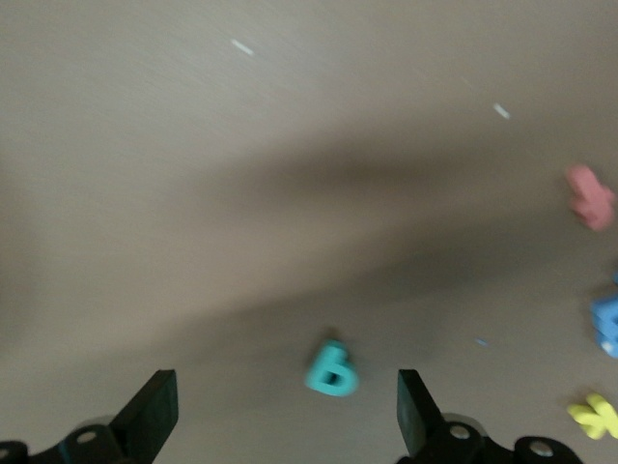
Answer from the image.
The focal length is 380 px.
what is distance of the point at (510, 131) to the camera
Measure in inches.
The camera is 7.2 in from the point at (510, 131).
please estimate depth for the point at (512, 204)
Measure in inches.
Depth: 7.6 in.
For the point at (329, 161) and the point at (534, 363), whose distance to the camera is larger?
The point at (534, 363) lies farther out.
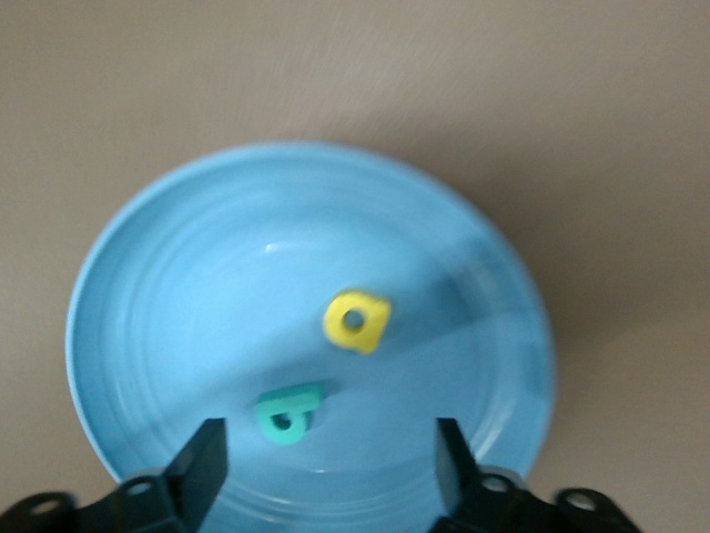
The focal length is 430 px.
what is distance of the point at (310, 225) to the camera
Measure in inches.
The camera is 6.7 in from the point at (310, 225).
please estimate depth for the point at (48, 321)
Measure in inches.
Depth: 7.9 in.
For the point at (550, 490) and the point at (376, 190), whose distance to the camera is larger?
The point at (550, 490) lies farther out.
